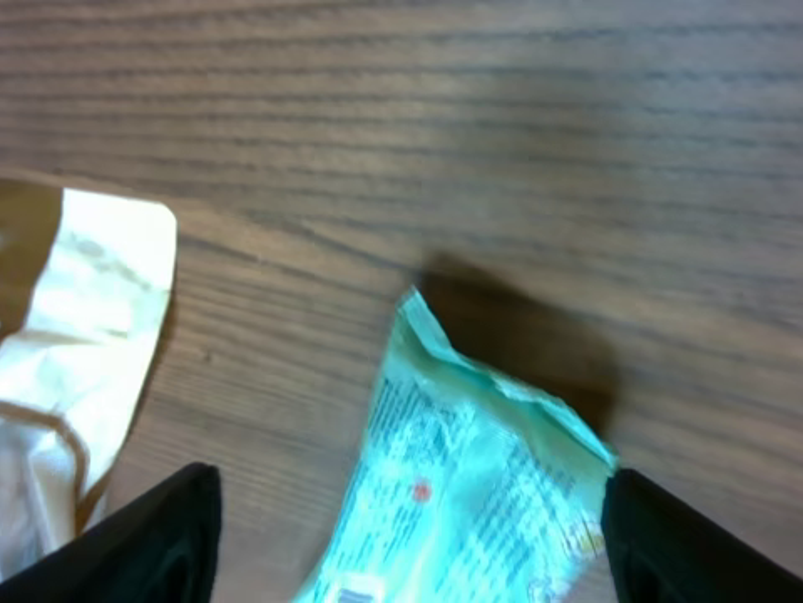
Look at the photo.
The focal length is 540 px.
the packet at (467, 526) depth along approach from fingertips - 3.6 cm
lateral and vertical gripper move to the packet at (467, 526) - right by 1.4 cm, down by 4.5 cm
